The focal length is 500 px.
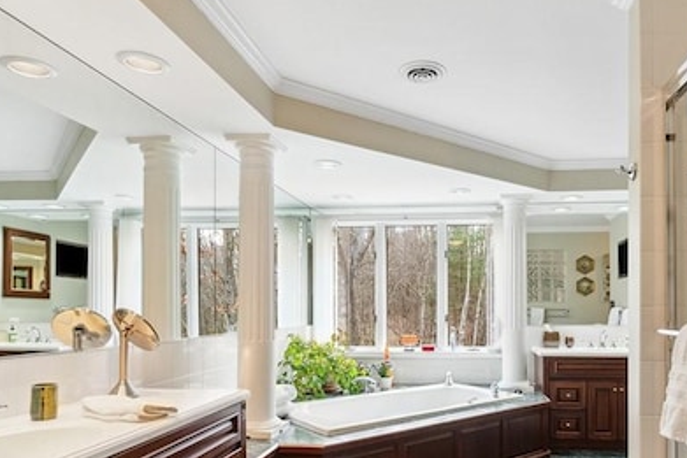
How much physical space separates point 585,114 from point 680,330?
1.95 meters

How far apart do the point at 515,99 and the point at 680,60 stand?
1180 mm

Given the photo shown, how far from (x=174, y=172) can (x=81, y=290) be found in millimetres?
879

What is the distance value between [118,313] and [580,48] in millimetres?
2410

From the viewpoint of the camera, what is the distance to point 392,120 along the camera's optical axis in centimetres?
329

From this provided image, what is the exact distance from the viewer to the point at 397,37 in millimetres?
2357

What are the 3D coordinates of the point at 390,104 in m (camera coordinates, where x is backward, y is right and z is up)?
(-3.13, 0.31, 0.74)

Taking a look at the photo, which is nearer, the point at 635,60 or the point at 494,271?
the point at 635,60

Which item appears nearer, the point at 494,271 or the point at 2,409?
the point at 2,409

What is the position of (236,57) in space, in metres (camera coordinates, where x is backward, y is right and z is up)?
(-2.47, -0.45, 0.76)

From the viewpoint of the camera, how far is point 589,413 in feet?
12.7

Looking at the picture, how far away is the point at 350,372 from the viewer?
4.33 m

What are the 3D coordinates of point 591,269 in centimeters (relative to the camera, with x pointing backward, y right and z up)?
(-484, 258, -41)

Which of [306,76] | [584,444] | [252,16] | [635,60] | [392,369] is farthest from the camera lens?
[392,369]

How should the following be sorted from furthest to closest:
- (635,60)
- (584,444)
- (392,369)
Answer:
1. (392,369)
2. (584,444)
3. (635,60)

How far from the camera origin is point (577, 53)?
2.36m

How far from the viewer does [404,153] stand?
3.36m

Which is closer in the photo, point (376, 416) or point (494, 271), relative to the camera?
point (376, 416)

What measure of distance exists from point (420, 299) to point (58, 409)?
3.61m

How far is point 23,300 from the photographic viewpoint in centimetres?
207

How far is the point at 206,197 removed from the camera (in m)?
3.23

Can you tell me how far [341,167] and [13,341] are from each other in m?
2.18

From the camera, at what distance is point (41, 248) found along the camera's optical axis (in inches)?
85.1
